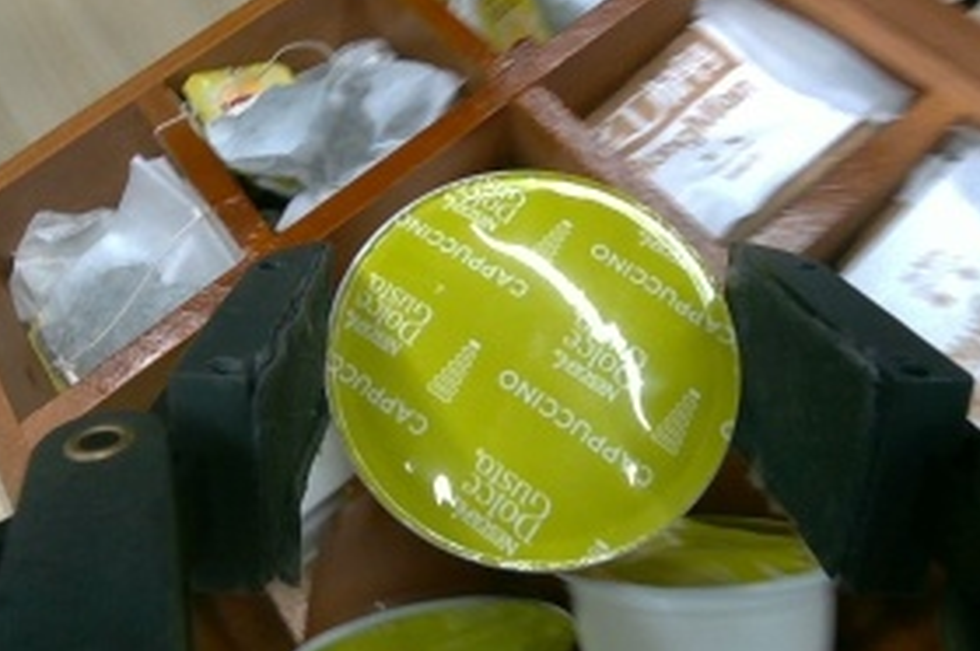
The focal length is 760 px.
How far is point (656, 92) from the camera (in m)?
0.177
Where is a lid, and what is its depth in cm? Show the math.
Position in the image: (537, 362)
Edges: (330, 371), (736, 371)
Apparent size = 736 - 330 = 406 px
True size ~ 4.6 cm
Distance = focal length * true size / apparent size = 760 * 4.6 / 406 = 8.6 cm
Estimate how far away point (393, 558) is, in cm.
12.8
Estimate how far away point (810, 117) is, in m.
0.166
